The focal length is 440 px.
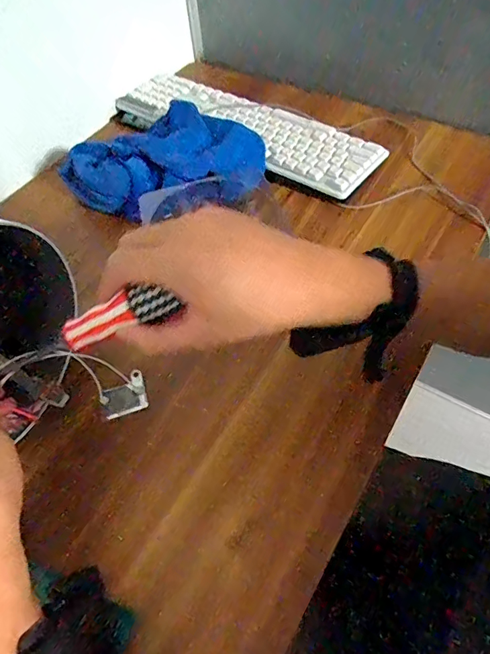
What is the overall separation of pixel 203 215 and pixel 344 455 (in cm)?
26.1

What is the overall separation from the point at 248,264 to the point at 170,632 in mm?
280

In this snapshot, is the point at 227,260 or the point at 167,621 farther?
the point at 167,621

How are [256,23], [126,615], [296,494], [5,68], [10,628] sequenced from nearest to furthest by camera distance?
[10,628] < [126,615] < [296,494] < [256,23] < [5,68]

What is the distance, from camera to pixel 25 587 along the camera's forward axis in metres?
0.266

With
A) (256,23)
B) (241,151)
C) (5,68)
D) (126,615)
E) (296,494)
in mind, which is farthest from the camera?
(5,68)

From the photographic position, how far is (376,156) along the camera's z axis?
0.602 m

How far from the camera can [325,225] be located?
1.930ft

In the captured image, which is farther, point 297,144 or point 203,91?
point 203,91

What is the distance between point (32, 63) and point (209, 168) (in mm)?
677

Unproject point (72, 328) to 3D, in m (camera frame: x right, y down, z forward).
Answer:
(-0.122, 0.001, 0.312)

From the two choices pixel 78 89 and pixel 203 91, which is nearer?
pixel 203 91

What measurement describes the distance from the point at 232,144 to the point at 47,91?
0.662m

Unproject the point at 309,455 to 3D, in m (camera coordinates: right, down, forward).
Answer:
(0.061, 0.121, 0.415)

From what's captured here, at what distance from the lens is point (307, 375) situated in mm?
427

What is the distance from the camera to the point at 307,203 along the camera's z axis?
0.586m

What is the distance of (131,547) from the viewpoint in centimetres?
36.3

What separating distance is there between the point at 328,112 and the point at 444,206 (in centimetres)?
29.9

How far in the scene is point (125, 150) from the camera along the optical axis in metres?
0.596

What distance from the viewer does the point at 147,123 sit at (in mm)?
714

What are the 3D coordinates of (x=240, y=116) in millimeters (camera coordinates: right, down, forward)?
(-7, -330, 691)

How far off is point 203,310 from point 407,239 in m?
0.389

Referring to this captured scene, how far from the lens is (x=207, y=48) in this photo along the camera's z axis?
0.843 m
